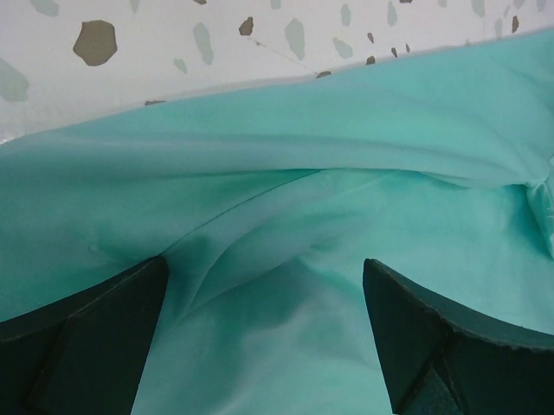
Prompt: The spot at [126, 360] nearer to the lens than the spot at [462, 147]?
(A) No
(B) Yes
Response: B

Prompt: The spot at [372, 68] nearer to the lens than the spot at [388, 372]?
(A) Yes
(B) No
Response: B

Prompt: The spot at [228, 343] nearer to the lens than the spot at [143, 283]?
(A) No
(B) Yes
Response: A

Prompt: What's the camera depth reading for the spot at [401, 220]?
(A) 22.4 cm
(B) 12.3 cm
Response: A

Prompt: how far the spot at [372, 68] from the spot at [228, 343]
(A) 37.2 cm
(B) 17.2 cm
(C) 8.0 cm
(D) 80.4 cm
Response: B

